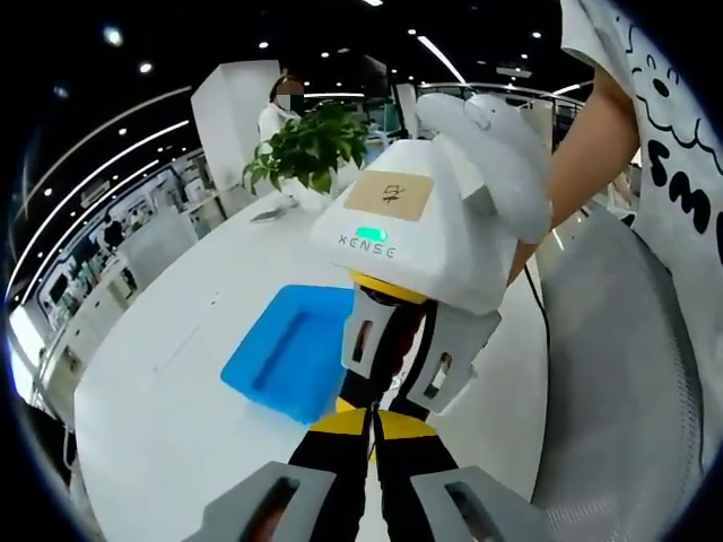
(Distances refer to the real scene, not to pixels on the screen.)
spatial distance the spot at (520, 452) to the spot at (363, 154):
830 millimetres
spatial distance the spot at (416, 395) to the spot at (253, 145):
3216 millimetres
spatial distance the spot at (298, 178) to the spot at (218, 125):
2967 millimetres
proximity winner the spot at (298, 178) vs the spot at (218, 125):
the spot at (298, 178)
